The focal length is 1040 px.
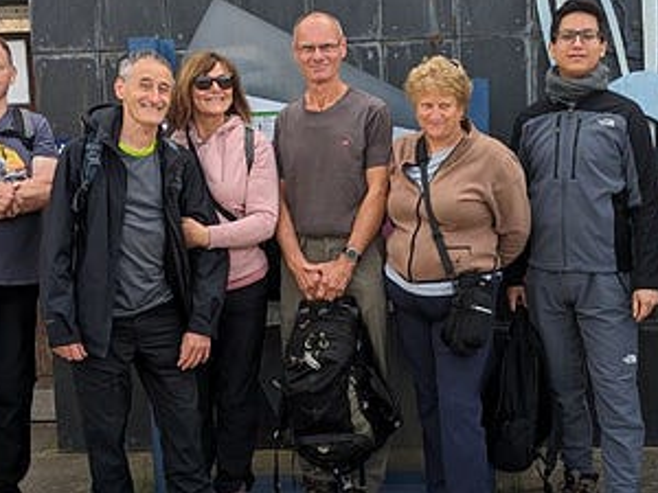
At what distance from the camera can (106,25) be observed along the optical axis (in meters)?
4.82

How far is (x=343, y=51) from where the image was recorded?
3852mm

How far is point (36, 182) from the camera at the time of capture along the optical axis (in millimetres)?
3855

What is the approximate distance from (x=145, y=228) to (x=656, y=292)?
1830 millimetres

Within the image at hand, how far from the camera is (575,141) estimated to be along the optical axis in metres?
3.64

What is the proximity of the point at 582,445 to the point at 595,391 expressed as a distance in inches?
12.6

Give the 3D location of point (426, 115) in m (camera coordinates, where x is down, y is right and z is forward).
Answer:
(-0.46, 0.34, 3.59)

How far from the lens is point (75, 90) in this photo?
16.0 feet

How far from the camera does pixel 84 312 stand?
3638 mm

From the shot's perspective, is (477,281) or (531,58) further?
(531,58)

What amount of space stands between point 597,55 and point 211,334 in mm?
1705

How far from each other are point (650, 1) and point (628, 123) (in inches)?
42.5

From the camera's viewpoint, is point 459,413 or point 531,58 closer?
point 459,413

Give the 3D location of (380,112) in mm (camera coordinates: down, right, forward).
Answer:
(-500, 194, 3856)

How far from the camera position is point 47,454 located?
522cm

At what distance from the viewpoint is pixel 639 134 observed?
11.9ft

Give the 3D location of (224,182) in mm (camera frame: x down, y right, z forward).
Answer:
(-233, -380, 3807)

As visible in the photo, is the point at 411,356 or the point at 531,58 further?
the point at 531,58

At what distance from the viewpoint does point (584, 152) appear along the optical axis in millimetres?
3628

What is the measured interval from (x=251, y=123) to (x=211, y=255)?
1.79ft

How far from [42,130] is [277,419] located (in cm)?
148
